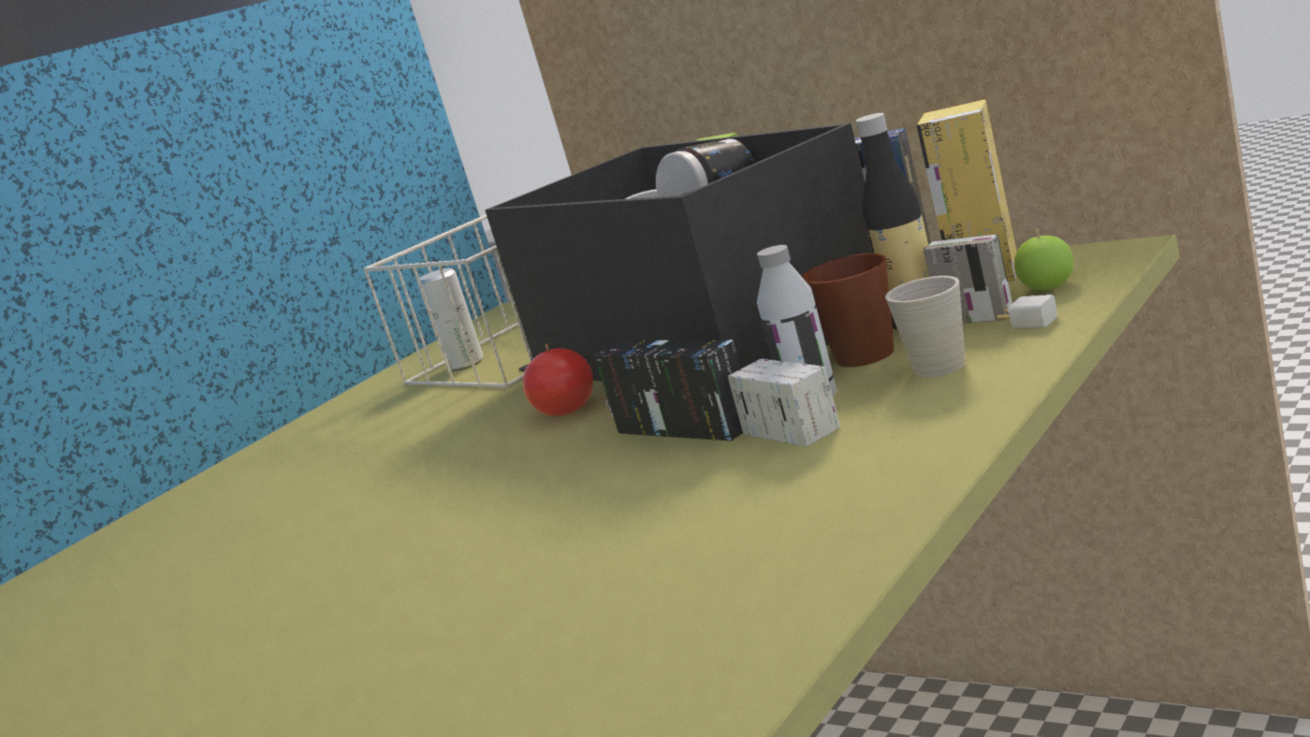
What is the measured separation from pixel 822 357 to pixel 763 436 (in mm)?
107

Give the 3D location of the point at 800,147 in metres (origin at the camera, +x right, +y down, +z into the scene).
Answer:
(0.157, -0.238, 1.429)

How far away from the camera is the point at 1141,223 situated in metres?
1.803

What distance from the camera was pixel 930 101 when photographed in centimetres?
190.1

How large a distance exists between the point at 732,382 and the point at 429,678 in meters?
0.426

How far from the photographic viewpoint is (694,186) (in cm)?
153.0

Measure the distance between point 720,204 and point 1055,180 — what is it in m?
0.693

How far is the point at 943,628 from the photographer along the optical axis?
7.436 ft

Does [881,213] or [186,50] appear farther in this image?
[186,50]

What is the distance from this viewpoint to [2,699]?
3.868ft

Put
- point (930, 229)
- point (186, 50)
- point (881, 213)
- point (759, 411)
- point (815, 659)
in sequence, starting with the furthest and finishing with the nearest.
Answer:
point (930, 229), point (186, 50), point (881, 213), point (759, 411), point (815, 659)

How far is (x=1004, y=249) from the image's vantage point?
1496 millimetres

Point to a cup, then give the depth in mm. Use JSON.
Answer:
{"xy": [930, 324], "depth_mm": 1263}

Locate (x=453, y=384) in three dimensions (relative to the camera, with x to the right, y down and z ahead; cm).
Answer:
(-26.5, 2.1, 174.0)

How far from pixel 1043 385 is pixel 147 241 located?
1.096m

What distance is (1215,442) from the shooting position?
1868 millimetres

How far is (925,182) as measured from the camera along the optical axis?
1955 millimetres

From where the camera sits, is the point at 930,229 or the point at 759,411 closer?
the point at 759,411
